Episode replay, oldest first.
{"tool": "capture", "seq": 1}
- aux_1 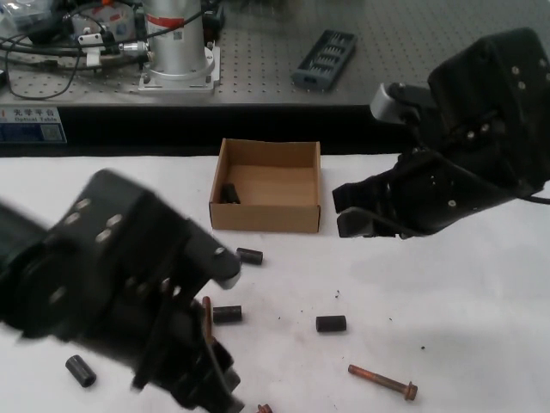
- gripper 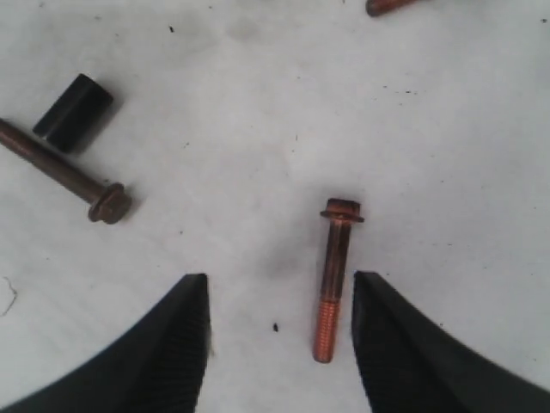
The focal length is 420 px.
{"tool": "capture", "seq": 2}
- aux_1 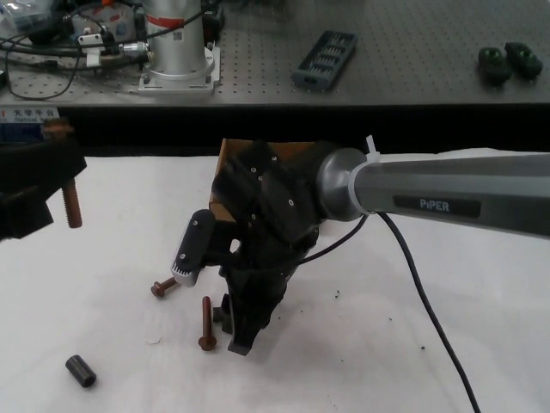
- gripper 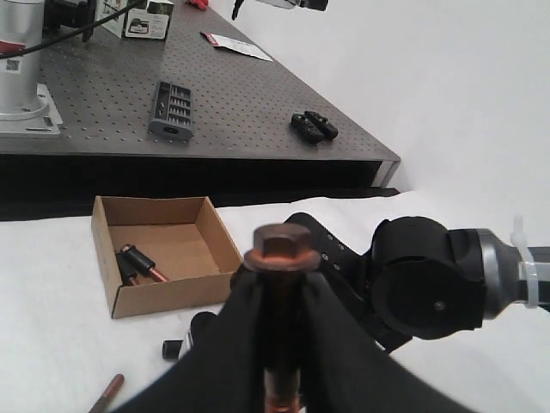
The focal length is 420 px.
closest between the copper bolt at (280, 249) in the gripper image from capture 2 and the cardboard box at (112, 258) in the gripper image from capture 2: The copper bolt
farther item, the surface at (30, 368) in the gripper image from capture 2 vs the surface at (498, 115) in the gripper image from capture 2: The surface at (498, 115) in the gripper image from capture 2
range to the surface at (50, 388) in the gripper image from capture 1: 6.6 centimeters
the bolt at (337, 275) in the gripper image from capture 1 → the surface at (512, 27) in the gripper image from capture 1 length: 15.4 centimeters
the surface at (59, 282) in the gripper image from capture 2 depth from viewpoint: 46.1 centimeters
